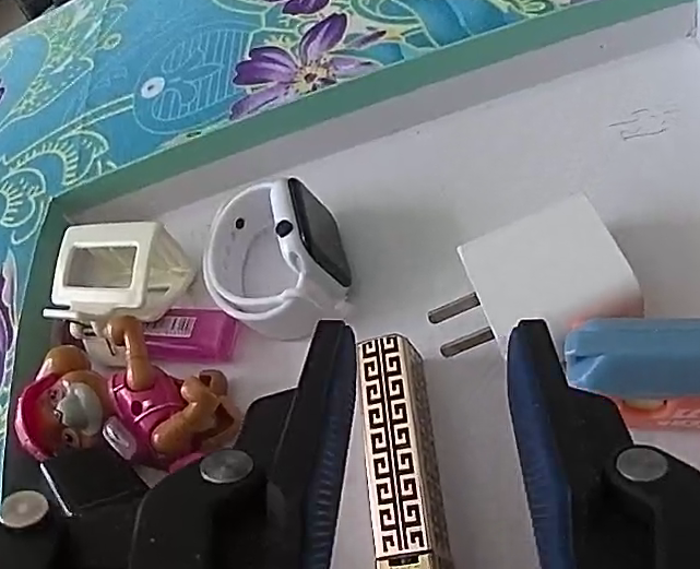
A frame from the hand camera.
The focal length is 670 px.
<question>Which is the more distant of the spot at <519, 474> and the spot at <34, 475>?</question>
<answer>the spot at <34, 475></answer>
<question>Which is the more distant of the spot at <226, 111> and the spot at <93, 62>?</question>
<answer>the spot at <93, 62></answer>
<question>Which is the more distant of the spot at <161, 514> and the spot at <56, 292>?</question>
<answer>the spot at <56, 292></answer>
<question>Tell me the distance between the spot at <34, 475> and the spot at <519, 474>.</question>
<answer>around 16.8 centimetres</answer>
